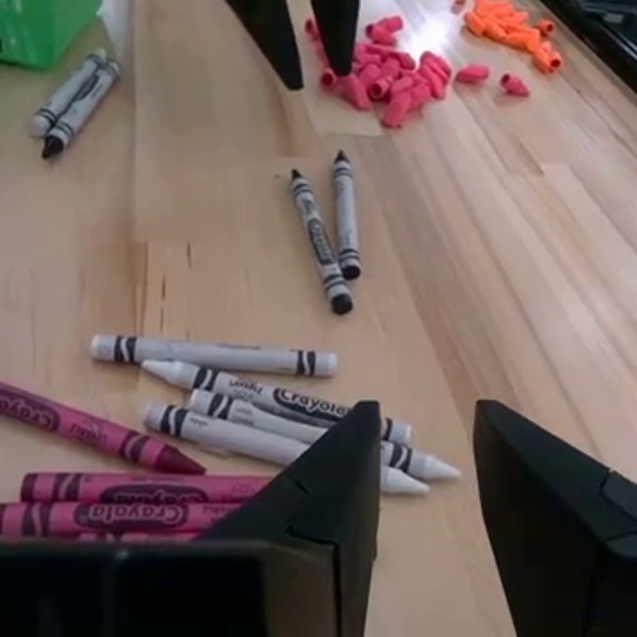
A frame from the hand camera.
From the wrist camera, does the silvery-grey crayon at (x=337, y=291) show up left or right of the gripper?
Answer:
Left, I think.
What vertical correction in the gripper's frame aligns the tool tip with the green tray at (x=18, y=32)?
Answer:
The gripper should go 8.9 cm up.
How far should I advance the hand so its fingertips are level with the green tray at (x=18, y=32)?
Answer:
Looks like 21.0 cm.
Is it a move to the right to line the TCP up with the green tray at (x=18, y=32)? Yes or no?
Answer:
No
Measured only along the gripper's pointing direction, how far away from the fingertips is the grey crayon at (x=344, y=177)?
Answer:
19.2 cm.
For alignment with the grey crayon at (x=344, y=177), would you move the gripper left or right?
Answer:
Confirmed: left.
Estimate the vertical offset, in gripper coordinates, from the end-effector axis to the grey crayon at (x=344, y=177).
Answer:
It's 2.2 cm up in the gripper's frame.
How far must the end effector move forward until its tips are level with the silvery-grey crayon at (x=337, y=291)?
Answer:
Estimated 12.2 cm.
